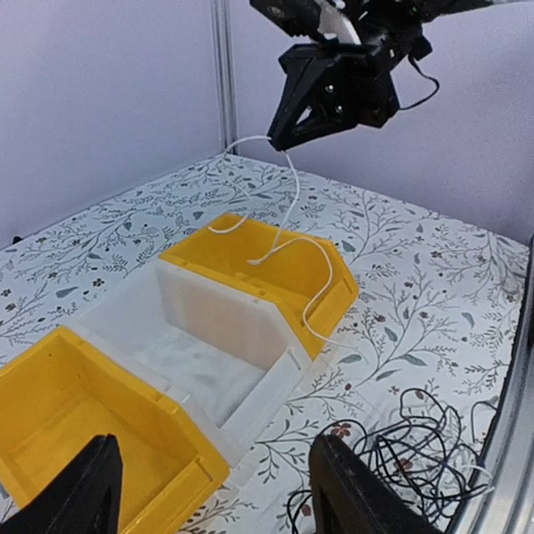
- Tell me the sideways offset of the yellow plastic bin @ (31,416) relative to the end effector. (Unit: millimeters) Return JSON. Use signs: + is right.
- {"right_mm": -162}
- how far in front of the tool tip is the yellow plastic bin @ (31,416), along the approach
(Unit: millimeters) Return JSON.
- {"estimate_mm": 139}
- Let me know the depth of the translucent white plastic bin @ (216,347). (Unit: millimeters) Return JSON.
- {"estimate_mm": 377}
